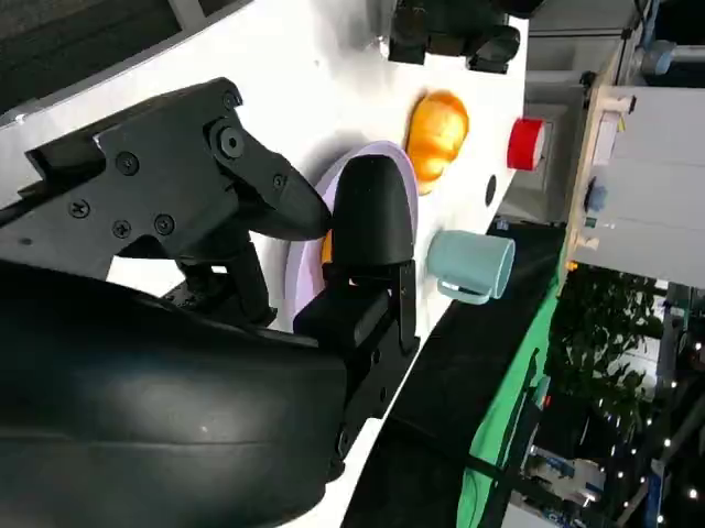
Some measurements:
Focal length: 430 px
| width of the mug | 4.5 inches |
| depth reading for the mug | 21.1 inches |
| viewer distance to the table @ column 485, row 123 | 25.0 inches |
